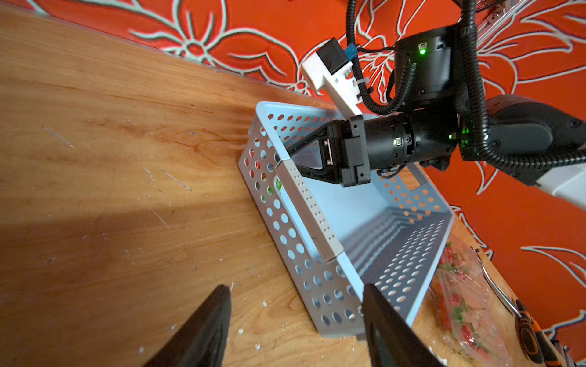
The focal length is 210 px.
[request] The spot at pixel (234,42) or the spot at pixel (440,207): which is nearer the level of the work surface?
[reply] The spot at pixel (234,42) is lower.
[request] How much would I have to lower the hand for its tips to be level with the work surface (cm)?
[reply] I'd estimate 9.8 cm.
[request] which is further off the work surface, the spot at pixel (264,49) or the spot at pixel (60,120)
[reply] It's the spot at pixel (264,49).
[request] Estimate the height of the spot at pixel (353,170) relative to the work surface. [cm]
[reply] Its height is 8.9 cm.
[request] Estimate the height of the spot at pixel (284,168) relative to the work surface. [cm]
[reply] Its height is 8.2 cm.
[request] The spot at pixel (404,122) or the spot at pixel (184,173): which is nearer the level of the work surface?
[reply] The spot at pixel (184,173) is lower.
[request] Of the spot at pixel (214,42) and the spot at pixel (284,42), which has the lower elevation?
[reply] It's the spot at pixel (214,42).
